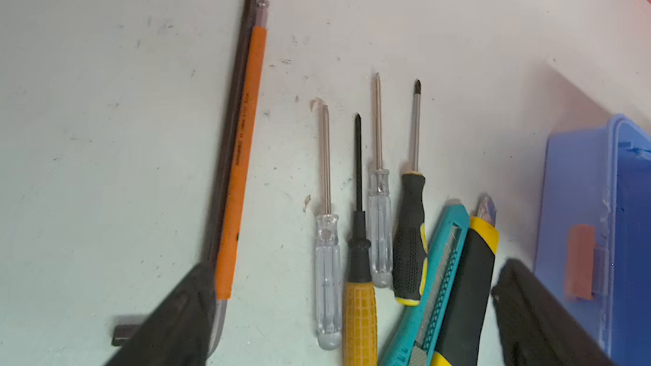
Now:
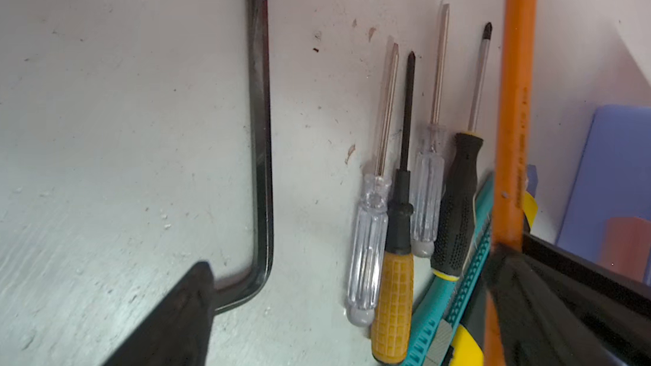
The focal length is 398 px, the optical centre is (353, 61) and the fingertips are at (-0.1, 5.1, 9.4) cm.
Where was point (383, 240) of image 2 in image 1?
[341, 270]
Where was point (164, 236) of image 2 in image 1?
[158, 282]
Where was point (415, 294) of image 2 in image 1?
[383, 323]
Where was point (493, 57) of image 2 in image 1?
[427, 108]
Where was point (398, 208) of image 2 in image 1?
[356, 242]
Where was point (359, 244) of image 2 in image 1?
[319, 276]
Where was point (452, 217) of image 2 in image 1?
[402, 246]
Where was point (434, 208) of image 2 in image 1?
[388, 241]
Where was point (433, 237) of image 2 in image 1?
[389, 267]
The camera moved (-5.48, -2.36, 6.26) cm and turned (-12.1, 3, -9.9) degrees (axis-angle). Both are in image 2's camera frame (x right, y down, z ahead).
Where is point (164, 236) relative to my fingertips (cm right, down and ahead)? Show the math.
Same point in image 1: (158, 282)
Lens distortion: small, but non-square pixels can throw off triangulation
Depth ~ 16.9 cm
Right of the camera ~ -8.1 cm
Down from the camera ~ 7.0 cm
Offset = (right, down, depth) - fingertips = (-8.1, 7.0, 16.9) - (-0.1, 5.1, 9.4) = (-8.0, 1.9, 7.5) cm
If I closed now, would that point be between the fingertips? no
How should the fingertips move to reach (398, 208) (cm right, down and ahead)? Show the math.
Same point in image 1: (356, 242)
Lens distortion: small
Without the rotation = (356, 242) rotated by (12.1, -3, 9.9) degrees = (313, 145)
Disparity in x = 313 - 398 = -85 px
Pixels from centre = 313 - 353 = -40 px
Depth = (focal length * move right - pixels from centre * move ahead) / disparity = (398 * (-5.48) - (-40) * 6.26) / (-85) = (-2181.04 - (-250.4)) / (-85) = -1930.64 / (-85) = 22.7 cm
Right of the camera ~ 2.5 cm
Down from the camera ~ 7.8 cm
Offset = (right, down, depth) - fingertips = (2.5, 7.8, 22.7) - (-0.1, 5.1, 9.4) = (2.6, 2.7, 13.3) cm
If I closed now, would that point be between the fingertips? no
